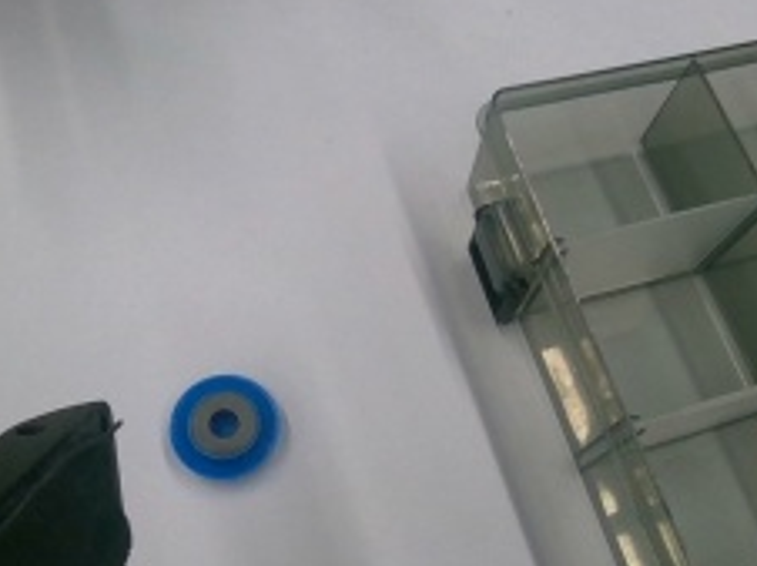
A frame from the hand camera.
I need the width of the blue disc. Answer in a sentence.
=> The blue disc has a width of 28 mm.
